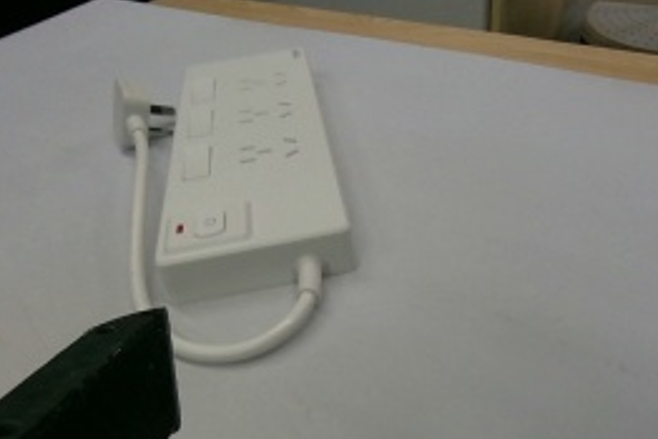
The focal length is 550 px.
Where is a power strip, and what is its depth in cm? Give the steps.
Pixel: (252, 204)
Opposite edges: (166, 188), (329, 157)
Size in pixels = √((329 - 166)² + (188 - 157)²) = 166 px
Real size ≈ 8.2 cm
Depth = focal length · real size / size in pixels = 550 · 8.2 / 166 = 27.2 cm
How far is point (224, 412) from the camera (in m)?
0.203
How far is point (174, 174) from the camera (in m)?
0.278
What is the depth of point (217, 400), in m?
0.207
